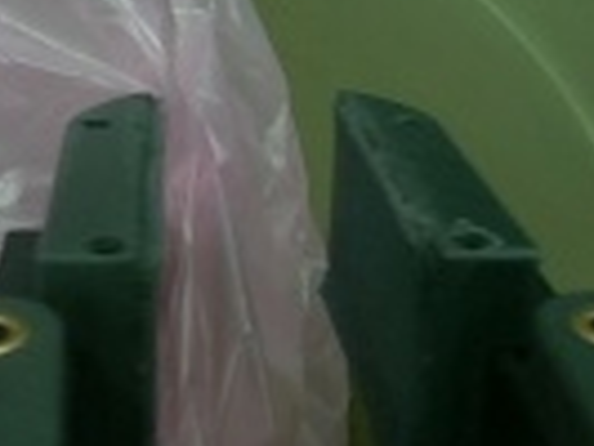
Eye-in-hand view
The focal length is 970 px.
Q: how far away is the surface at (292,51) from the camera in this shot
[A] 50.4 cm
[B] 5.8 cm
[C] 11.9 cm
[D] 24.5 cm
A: D
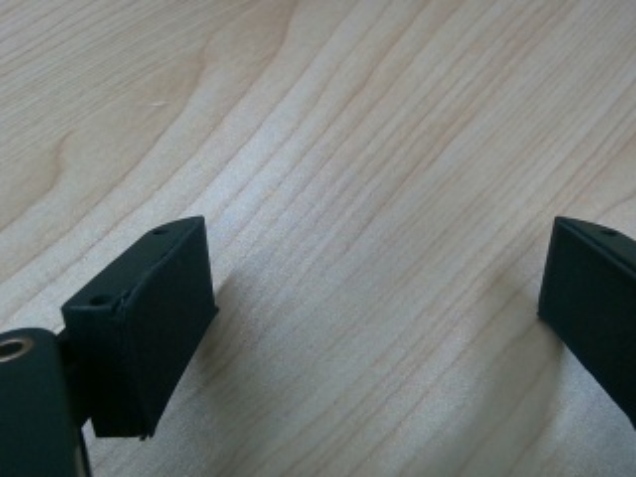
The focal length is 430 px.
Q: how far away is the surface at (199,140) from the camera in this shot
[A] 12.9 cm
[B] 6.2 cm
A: A
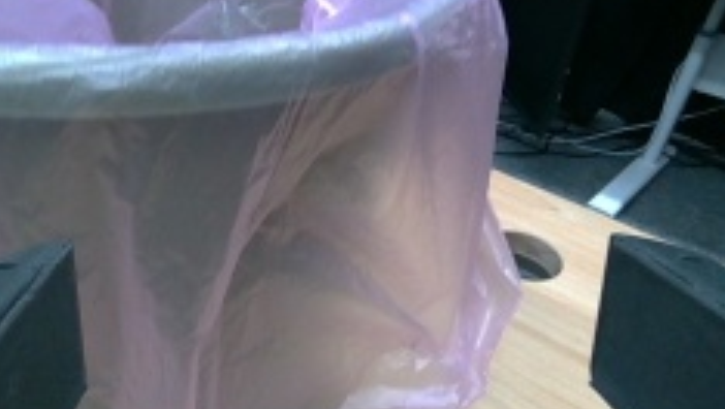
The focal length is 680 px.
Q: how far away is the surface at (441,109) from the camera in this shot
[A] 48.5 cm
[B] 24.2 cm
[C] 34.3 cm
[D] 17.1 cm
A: D
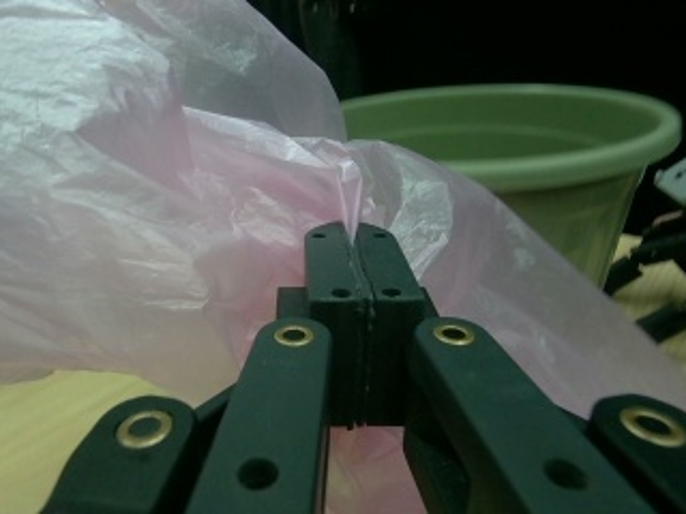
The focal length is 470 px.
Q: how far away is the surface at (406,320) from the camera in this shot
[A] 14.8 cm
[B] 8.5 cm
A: B
